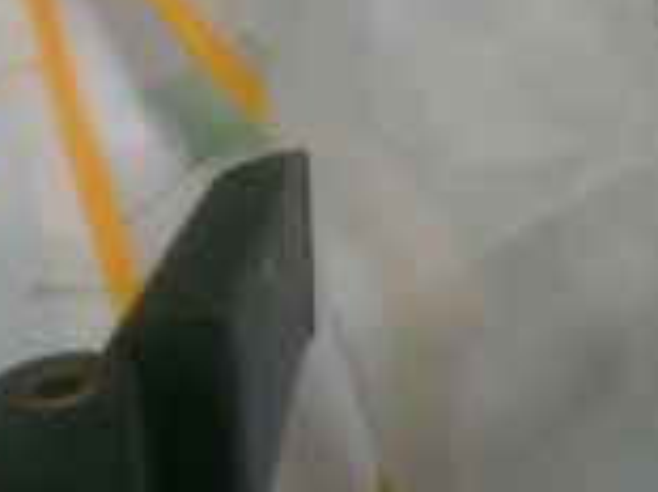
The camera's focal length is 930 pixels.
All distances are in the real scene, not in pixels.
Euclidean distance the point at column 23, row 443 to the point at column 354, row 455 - 0.13 m.
